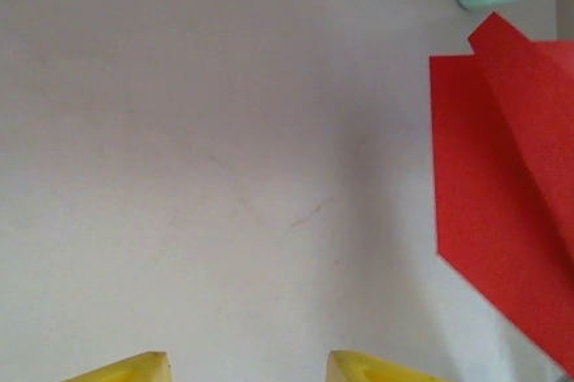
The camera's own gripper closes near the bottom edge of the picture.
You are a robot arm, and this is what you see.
The lateral shift required before the jaws line up with the red paper at (x=547, y=169) is 0.14 metres right.
The camera sees the red paper at (x=547, y=169) at a depth of 0.23 metres.
